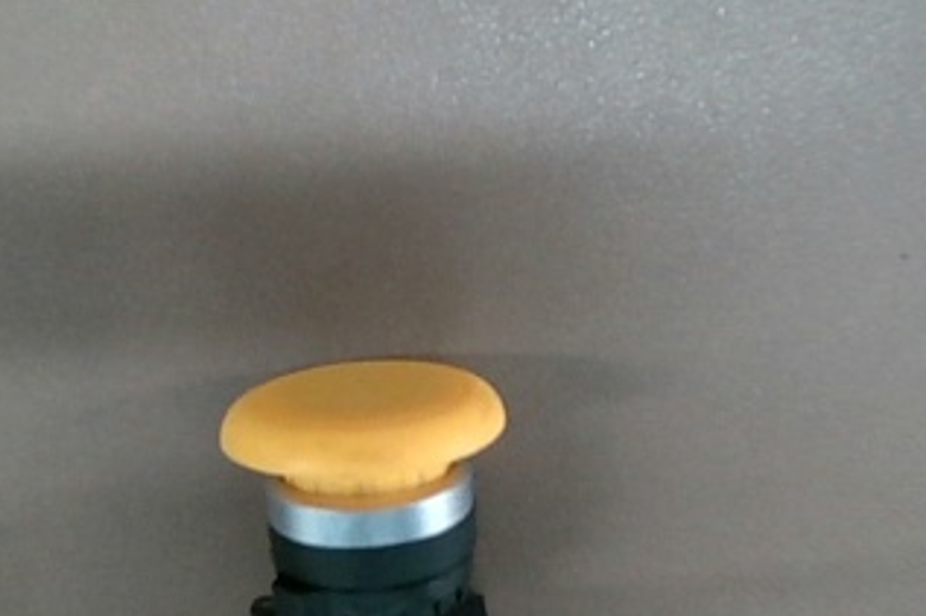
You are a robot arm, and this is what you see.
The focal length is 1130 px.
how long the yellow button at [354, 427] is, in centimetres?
3.9 cm

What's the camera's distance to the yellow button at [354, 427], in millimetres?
153 mm

